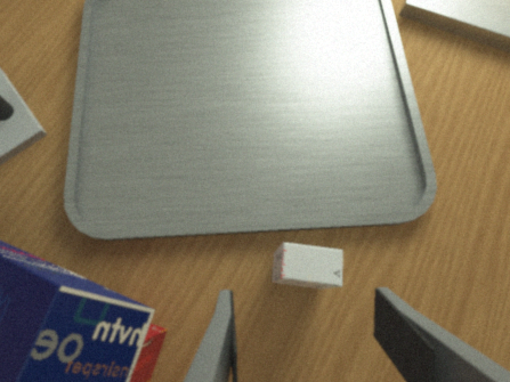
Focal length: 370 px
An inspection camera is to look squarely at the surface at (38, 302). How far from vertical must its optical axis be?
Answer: 38 degrees
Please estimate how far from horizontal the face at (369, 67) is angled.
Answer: 0 degrees
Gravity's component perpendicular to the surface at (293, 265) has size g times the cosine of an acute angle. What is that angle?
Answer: 0 degrees
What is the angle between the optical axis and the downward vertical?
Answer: 16 degrees
